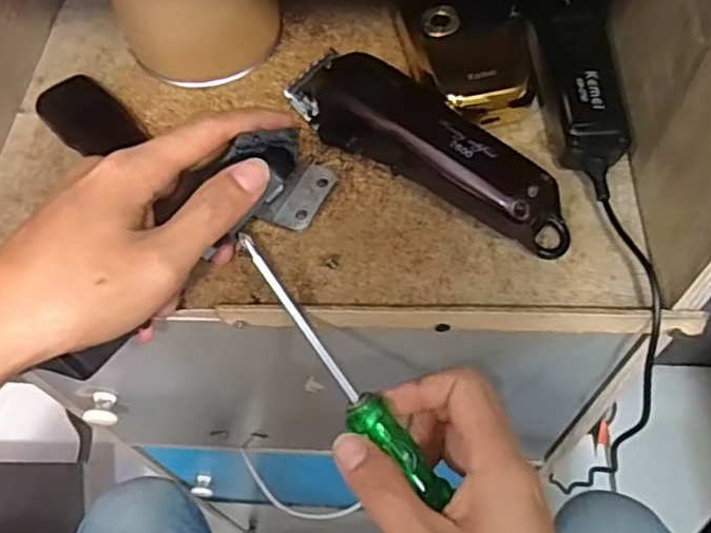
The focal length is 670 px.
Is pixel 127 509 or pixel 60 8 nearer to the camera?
pixel 60 8

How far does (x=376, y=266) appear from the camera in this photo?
35.7 centimetres

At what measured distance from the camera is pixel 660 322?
1.053ft

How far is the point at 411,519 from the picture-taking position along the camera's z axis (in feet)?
0.970

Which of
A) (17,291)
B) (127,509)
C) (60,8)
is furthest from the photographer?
(127,509)

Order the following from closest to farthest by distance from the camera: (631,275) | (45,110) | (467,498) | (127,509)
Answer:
(467,498) < (631,275) < (45,110) < (127,509)

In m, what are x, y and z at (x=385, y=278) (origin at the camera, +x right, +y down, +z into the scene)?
(0.016, 0.006, 0.353)

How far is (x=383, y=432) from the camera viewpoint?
1.073ft

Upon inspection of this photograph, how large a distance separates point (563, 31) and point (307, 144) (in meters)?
0.161

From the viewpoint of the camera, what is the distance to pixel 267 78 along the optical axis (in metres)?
0.428

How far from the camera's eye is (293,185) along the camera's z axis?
1.250 feet

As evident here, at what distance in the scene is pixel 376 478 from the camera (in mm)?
310

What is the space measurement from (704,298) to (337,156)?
0.678 feet

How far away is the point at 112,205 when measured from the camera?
280 millimetres

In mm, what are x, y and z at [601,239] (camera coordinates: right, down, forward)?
(130, -15, 354)

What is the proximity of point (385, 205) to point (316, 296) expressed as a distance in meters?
0.067

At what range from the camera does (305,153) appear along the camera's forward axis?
0.398 m

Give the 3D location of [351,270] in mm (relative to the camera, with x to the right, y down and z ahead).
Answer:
(-2, 2, 356)

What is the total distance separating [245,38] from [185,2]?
1.93 inches

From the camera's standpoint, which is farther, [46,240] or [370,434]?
[370,434]

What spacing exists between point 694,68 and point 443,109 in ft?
0.384

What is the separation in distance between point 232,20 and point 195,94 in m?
0.058

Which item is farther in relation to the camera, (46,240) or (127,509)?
(127,509)
